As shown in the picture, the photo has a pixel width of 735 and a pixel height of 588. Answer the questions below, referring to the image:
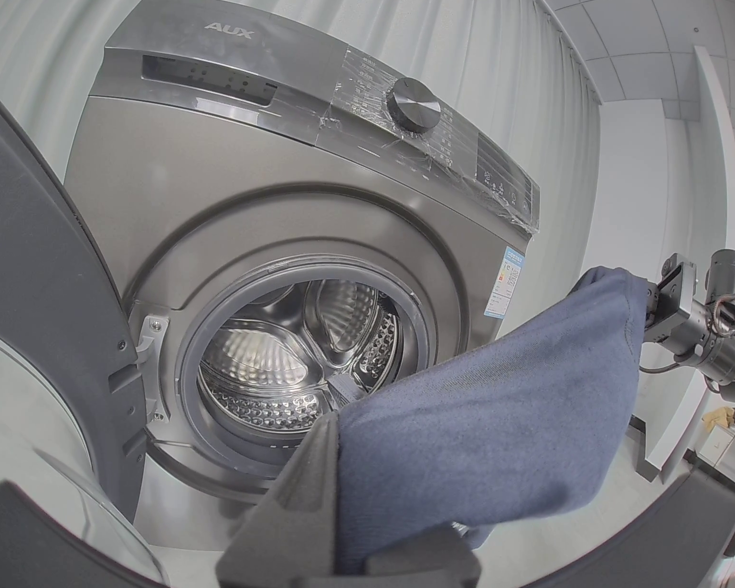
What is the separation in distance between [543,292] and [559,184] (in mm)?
756

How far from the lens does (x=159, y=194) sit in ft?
0.491

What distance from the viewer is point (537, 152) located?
116.3 cm

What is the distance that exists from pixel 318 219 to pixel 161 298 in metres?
0.166

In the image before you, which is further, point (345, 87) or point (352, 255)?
point (352, 255)

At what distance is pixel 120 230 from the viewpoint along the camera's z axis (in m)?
0.141

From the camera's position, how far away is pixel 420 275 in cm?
30.1

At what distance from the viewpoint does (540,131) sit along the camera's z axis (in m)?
1.143

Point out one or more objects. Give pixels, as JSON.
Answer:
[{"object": "shirt", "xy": [496, 434]}]

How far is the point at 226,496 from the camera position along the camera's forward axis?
0.264 metres

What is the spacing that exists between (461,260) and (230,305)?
0.273 metres

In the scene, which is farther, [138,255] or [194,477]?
[194,477]

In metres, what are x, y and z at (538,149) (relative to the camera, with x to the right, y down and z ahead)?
(1.018, -0.821, 1.165)

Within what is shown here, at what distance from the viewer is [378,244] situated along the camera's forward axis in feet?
0.866

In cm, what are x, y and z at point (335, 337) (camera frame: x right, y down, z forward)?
(-8.1, 11.1, 62.6)

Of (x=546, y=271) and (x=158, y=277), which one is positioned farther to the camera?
(x=546, y=271)

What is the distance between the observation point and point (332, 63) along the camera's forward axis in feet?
0.563

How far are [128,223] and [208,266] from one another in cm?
8.0
